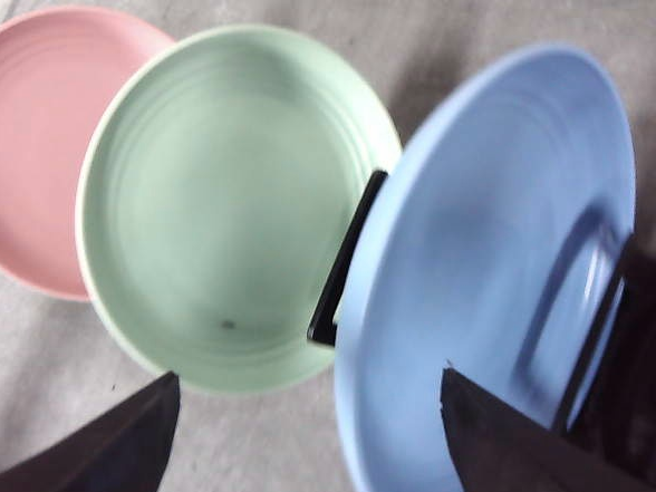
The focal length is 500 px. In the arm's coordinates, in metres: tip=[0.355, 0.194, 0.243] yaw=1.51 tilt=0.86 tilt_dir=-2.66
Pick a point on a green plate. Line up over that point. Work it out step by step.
Green plate: at (233, 155)
Going straight down, the gripper lands at: (365, 397)
Offset right in the image: about -0.100 m
Offset up in the image: about 0.139 m
Image right, in the arm's axes = (cos(yaw), sin(yaw)) = (cos(1.51), sin(1.51)) = (0.061, 0.998)
Image up, in the arm's axes = (-sin(yaw), cos(yaw)) = (-0.998, 0.061)
Move = offset right * image right + offset up * image up = -0.100 * (0.061, 0.998) + 0.139 * (-0.998, 0.061) = (-0.145, -0.091) m
Target = tip + move = (0.355, 0.194) + (-0.145, -0.091) = (0.210, 0.103) m
Distance to move = sqrt((-0.145)^2 + (-0.091)^2) = 0.171 m
Lined up before moving (within 0.02 m)? 0.171 >= 0.02, so no
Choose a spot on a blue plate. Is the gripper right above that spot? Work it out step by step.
Blue plate: at (495, 231)
Going straight down, the gripper lands at: (365, 397)
Offset right in the image: about 0.031 m
Offset up in the image: about 0.074 m
Image right, in the arm's axes = (cos(yaw), sin(yaw)) = (cos(1.51), sin(1.51)) = (0.061, 0.998)
Image up, in the arm's axes = (-sin(yaw), cos(yaw)) = (-0.998, 0.061)
Move = offset right * image right + offset up * image up = 0.031 * (0.061, 0.998) + 0.074 * (-0.998, 0.061) = (-0.072, 0.035) m
Target = tip + move = (0.355, 0.194) + (-0.072, 0.035) = (0.283, 0.229) m
Distance to move = sqrt((-0.072)^2 + 0.035^2) = 0.080 m
Lined up (within 0.02 m)? 0.080 >= 0.02, so no
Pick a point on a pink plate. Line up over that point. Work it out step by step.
Pink plate: at (29, 95)
Going straight down, the gripper lands at: (365, 397)
Offset right in the image: about -0.255 m
Offset up in the image: about 0.213 m
Image right, in the arm's axes = (cos(yaw), sin(yaw)) = (cos(1.51), sin(1.51)) = (0.061, 0.998)
Image up, in the arm's axes = (-sin(yaw), cos(yaw)) = (-0.998, 0.061)
Move = offset right * image right + offset up * image up = -0.255 * (0.061, 0.998) + 0.213 * (-0.998, 0.061) = (-0.228, -0.241) m
Target = tip + move = (0.355, 0.194) + (-0.228, -0.241) = (0.127, -0.047) m
Distance to move = sqrt((-0.228)^2 + (-0.241)^2) = 0.332 m
Lined up before moving (within 0.02 m)? 0.332 >= 0.02, so no
